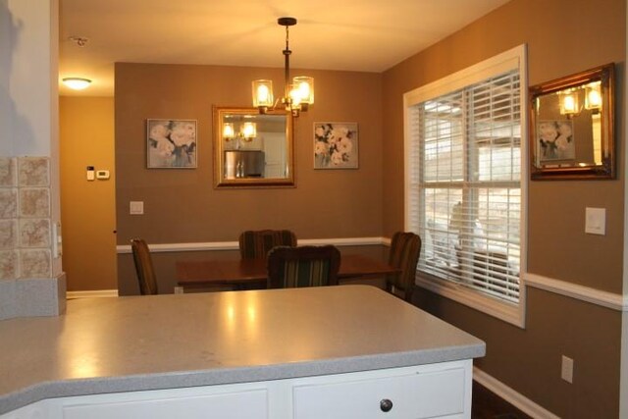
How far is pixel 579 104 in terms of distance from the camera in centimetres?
265

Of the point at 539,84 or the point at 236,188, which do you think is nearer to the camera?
the point at 539,84

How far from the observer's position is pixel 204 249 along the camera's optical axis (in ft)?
15.7

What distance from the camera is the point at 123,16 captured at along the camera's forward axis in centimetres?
347

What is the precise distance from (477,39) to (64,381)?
322 centimetres

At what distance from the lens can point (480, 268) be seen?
3617mm

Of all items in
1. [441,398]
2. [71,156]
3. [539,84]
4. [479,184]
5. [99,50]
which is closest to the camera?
[441,398]

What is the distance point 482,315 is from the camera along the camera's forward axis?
3.56 m

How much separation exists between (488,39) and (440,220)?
1.40 metres

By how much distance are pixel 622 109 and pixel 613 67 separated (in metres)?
0.20

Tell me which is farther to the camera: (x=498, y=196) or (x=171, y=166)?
(x=171, y=166)

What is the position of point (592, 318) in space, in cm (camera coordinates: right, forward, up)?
(132, 260, -52)

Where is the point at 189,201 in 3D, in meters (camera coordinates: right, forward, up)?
(-1.08, 4.75, 0.07)

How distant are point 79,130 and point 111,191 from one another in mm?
790

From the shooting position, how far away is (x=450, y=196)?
4.05 metres

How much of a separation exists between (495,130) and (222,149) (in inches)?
92.8

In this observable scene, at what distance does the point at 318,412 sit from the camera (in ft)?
4.37

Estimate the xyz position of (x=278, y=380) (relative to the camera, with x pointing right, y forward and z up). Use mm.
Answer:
(-84, 1287, -403)

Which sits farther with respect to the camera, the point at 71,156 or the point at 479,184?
the point at 71,156

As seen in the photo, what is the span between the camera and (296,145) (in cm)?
495

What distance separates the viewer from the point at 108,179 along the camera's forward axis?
21.4ft

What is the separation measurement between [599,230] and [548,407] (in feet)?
3.48

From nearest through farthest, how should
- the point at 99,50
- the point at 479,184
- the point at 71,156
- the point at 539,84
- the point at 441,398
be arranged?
the point at 441,398
the point at 539,84
the point at 479,184
the point at 99,50
the point at 71,156
